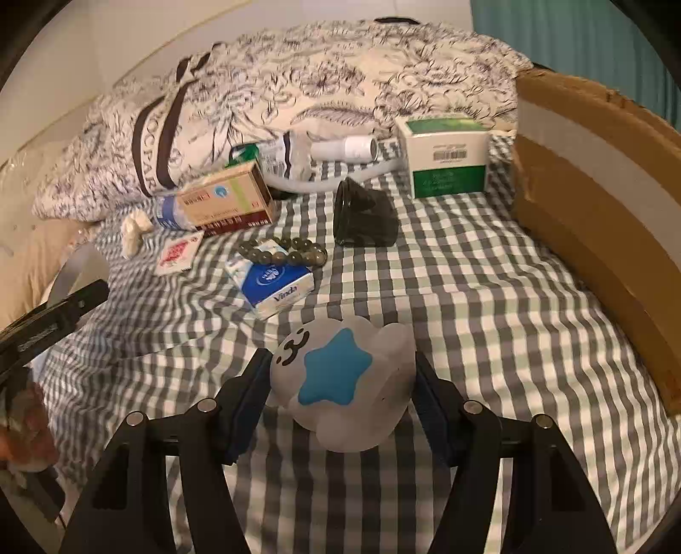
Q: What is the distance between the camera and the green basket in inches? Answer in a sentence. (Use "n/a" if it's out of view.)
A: n/a
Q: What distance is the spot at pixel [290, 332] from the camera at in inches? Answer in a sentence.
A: Along the camera's viewing axis, the spot at pixel [290, 332] is 7.0 in out.
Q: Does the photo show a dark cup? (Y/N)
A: Y
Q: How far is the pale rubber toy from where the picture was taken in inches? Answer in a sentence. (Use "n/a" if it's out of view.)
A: The pale rubber toy is at a depth of 3.5 in.
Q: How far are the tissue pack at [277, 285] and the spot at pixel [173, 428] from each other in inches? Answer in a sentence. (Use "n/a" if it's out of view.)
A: The actual distance between the tissue pack at [277, 285] and the spot at pixel [173, 428] is close to 5.3 in.
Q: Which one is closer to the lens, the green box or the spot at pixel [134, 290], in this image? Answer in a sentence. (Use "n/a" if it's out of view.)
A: Between the spot at pixel [134, 290] and the green box, the nearer to the camera turns out to be the green box.
